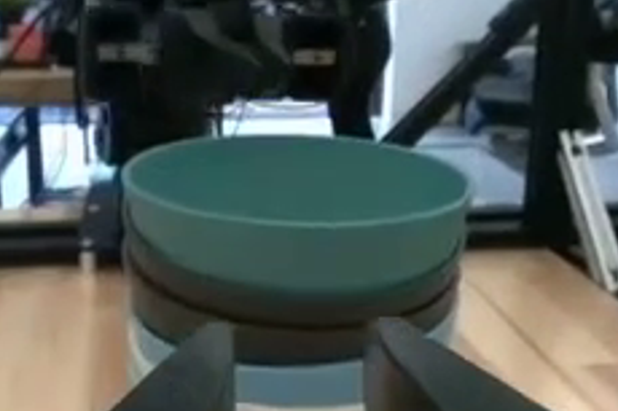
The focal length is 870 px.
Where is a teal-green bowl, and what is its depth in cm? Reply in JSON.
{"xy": [280, 189], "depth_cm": 44.1}
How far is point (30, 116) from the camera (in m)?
3.22
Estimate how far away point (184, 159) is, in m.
0.42
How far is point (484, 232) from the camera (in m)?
0.80
